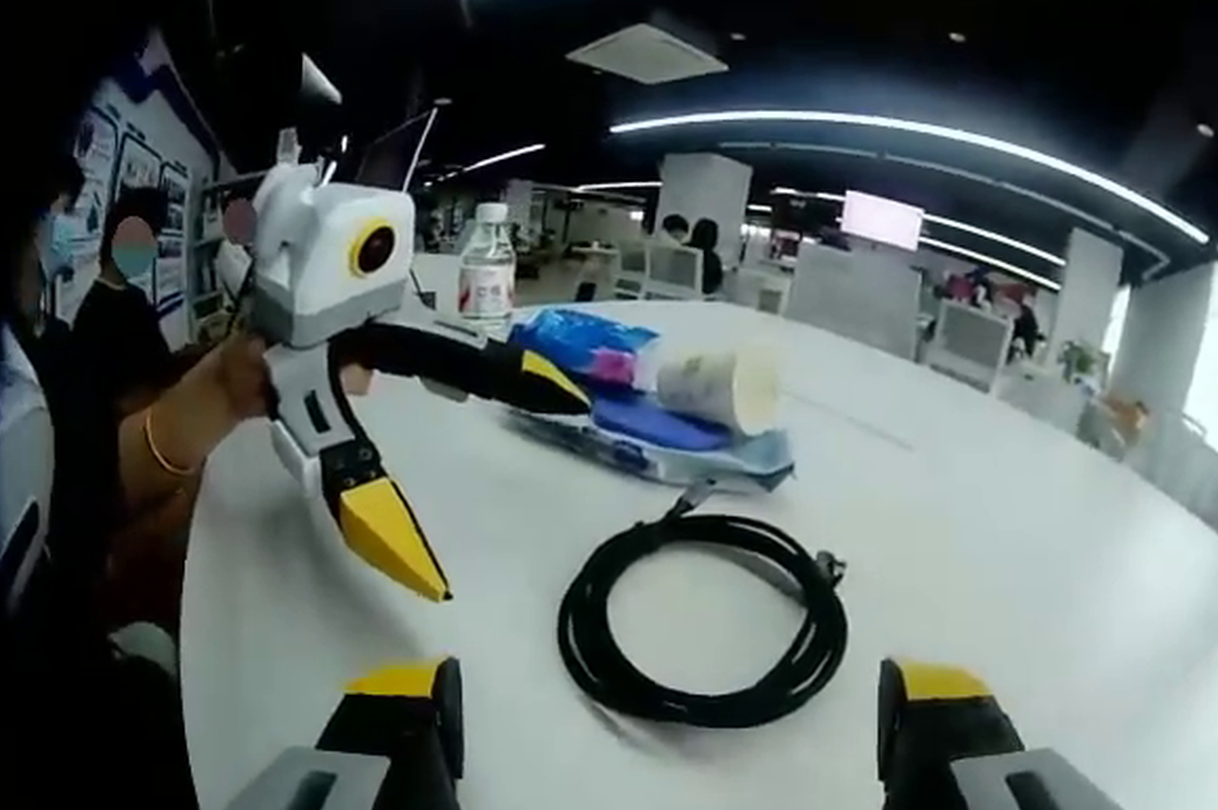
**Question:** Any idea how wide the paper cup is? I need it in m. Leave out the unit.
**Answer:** 0.052

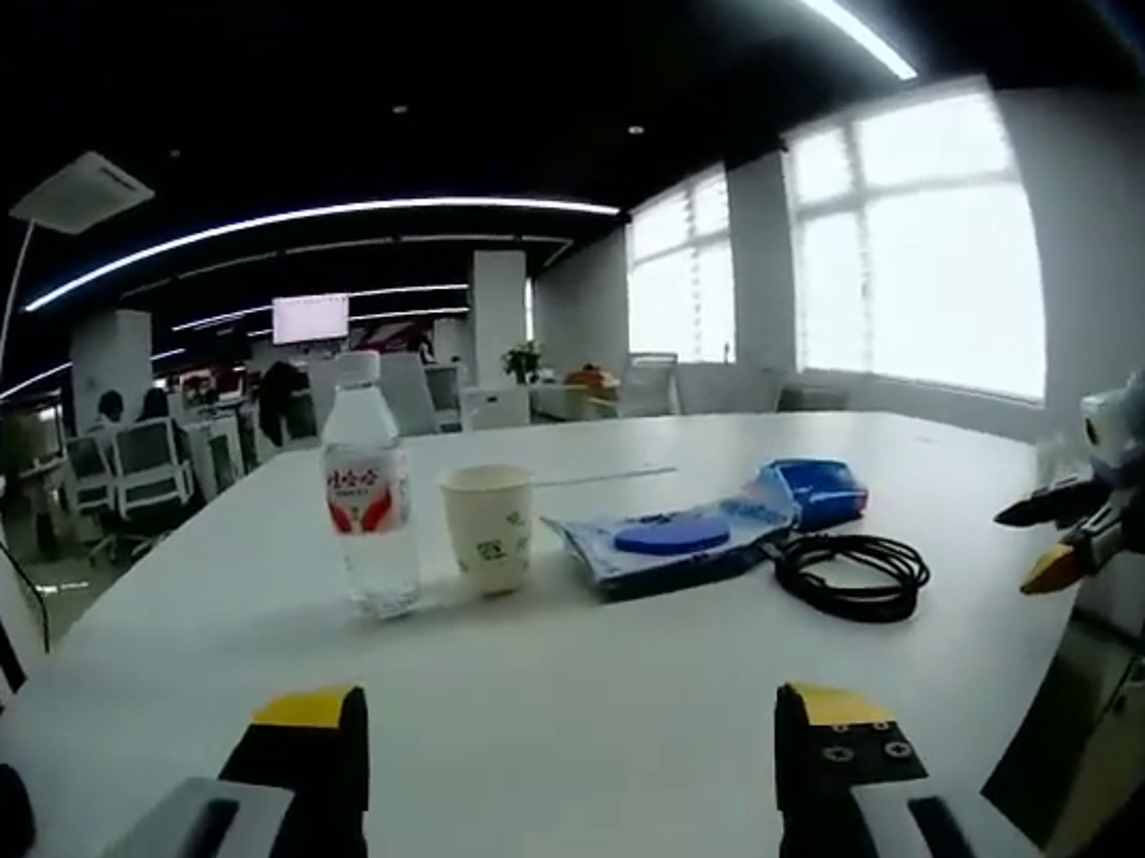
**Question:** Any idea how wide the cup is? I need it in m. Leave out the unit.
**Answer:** 0.054

